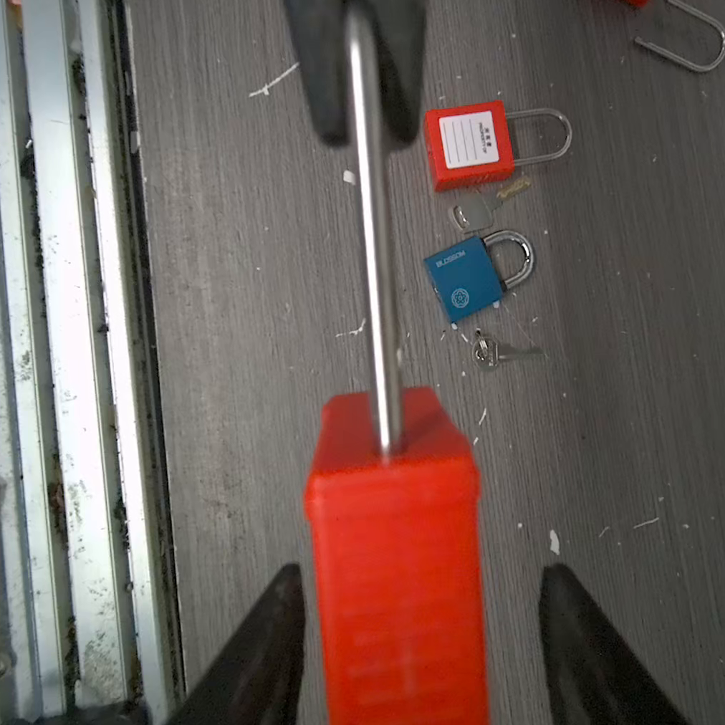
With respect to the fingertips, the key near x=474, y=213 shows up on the right side of the frame.
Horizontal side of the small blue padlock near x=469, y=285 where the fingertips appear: left
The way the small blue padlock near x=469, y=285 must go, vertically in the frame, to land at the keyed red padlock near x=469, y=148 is up.
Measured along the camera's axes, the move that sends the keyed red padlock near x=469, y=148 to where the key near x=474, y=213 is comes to 0.4 cm right, 3.1 cm down and 1.8 cm forward.
